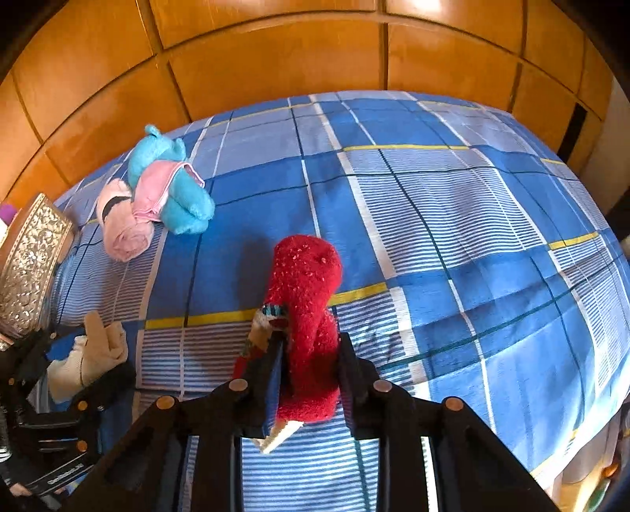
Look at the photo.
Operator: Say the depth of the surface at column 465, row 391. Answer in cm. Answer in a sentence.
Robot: In camera coordinates, the surface at column 465, row 391 has a depth of 9.8 cm.
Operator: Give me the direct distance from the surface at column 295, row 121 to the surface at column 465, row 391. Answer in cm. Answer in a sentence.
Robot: The vector from the surface at column 295, row 121 to the surface at column 465, row 391 has a length of 32.4 cm.
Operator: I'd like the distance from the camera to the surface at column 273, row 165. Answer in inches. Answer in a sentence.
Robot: The distance between the lens and the surface at column 273, row 165 is 8.6 in.
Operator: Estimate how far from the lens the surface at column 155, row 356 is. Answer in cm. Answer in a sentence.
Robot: The depth of the surface at column 155, row 356 is 12.7 cm.
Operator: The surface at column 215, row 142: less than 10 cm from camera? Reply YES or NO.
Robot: NO
